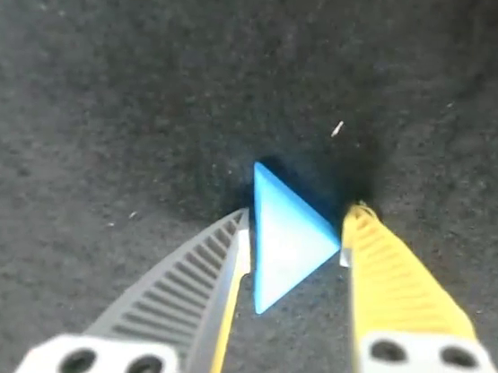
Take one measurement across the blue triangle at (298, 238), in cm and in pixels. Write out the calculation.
True span ≈ 2.2 cm
Endpoints: (256, 238), (337, 238)
Apparent span = 337 − 256 = 81 px
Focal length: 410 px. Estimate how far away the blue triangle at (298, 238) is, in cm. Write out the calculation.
Distance = focal length × true span / apparent span = 410 × 2.2 / 81 = 11.1 cm
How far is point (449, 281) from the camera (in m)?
0.132
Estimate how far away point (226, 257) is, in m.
0.101
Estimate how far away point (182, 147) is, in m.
0.103
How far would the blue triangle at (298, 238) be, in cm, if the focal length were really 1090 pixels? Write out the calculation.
Distance = focal length × true span / apparent span = 1090 × 2.2 / 81 = 29.6 cm
